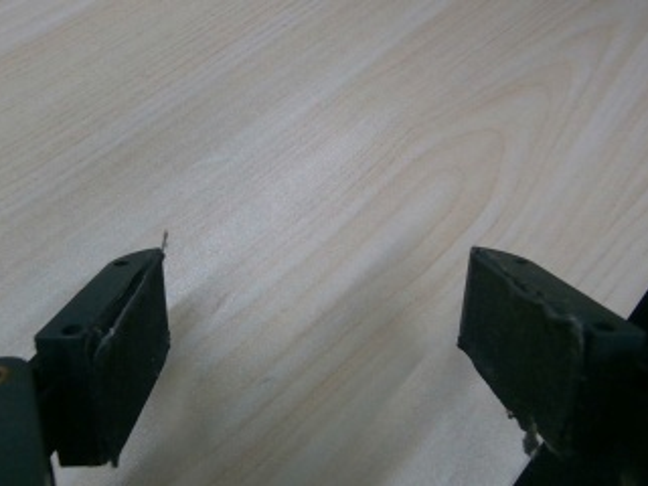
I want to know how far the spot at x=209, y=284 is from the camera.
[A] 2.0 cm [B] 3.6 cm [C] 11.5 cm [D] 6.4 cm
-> C
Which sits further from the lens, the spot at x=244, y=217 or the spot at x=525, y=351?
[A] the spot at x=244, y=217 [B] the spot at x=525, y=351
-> A
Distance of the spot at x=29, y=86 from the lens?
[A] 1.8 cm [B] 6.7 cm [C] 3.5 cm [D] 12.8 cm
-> D
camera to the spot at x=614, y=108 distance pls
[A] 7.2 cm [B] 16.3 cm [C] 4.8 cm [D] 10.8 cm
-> B
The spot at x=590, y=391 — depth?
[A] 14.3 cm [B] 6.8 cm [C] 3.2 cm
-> B
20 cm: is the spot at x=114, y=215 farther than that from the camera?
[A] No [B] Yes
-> A
